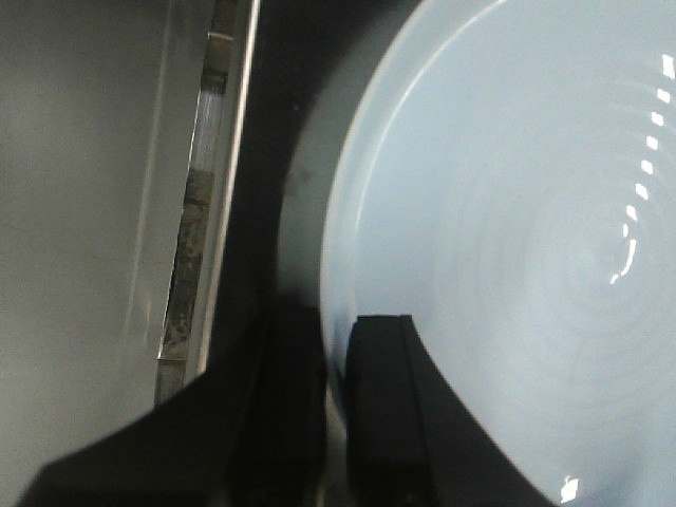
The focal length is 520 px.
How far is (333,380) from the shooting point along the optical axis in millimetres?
113

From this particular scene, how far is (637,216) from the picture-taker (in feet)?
0.53

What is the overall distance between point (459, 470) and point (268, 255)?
0.07 m

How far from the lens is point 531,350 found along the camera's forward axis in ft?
0.50

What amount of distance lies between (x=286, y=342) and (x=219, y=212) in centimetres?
3.8

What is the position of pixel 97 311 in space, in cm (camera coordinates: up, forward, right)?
(-12.9, 83.8, -36.3)

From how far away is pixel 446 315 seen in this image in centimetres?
14.3

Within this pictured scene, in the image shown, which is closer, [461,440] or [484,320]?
[461,440]

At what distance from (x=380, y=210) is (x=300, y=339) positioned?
4.5 cm

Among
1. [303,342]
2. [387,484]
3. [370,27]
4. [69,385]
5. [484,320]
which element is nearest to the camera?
[387,484]

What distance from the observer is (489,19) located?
0.13 m

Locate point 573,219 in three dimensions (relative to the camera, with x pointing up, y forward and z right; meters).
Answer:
(0.003, 0.158, 0.075)

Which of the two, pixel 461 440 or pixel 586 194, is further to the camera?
pixel 586 194

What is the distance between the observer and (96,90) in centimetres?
81.4

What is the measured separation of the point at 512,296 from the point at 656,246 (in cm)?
5.2

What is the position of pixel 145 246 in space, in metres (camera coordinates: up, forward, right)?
(-0.026, 0.844, -0.290)

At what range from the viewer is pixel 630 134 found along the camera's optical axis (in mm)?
159

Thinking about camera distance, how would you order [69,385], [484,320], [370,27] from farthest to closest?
1. [69,385]
2. [484,320]
3. [370,27]

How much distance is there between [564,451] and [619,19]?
0.13 m

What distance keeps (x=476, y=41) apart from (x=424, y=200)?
0.138 feet

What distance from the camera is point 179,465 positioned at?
0.203ft

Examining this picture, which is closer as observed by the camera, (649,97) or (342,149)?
(342,149)

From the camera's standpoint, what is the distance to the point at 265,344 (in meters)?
0.10
